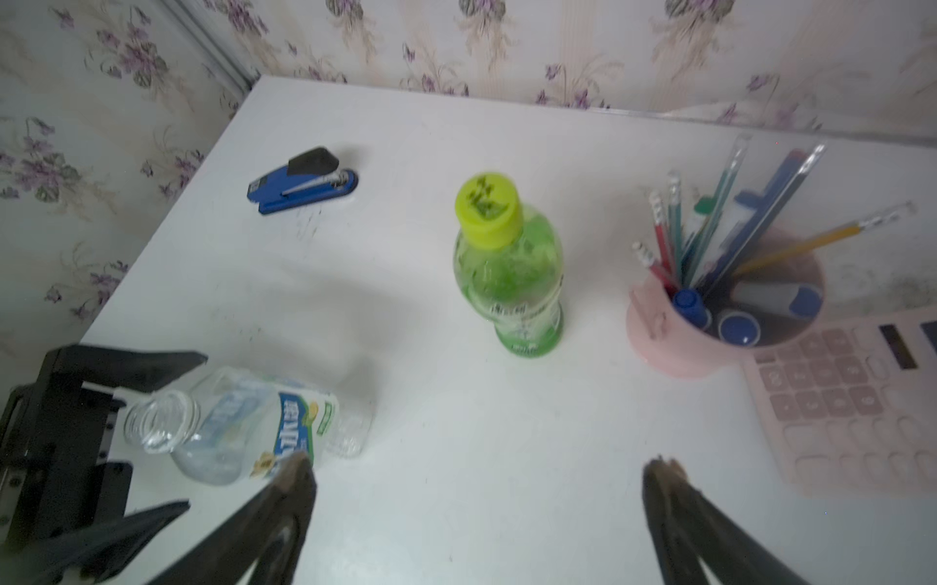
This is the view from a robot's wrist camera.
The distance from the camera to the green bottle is 19.4 cm.
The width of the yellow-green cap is 3.3 cm.
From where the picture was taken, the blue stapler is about 44.6 cm away.
